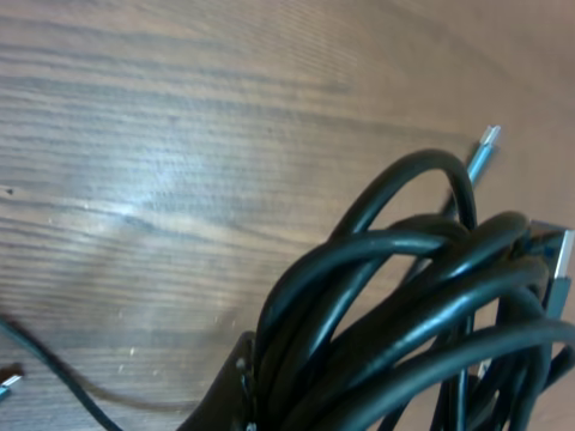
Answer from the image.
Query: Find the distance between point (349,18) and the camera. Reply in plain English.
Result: Roughly 32 cm.
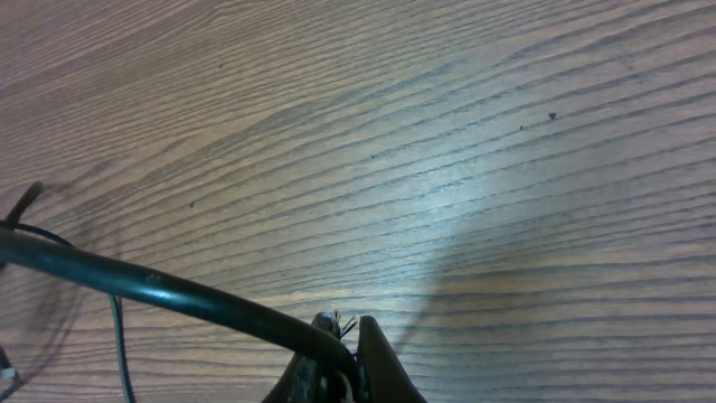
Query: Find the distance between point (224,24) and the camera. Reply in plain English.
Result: Roughly 26 cm.
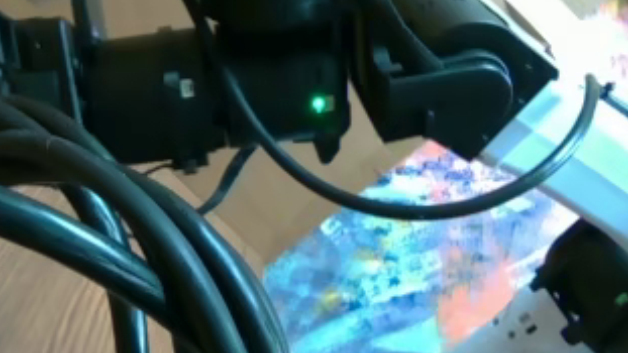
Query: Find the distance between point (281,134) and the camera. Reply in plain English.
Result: Roughly 29 cm.
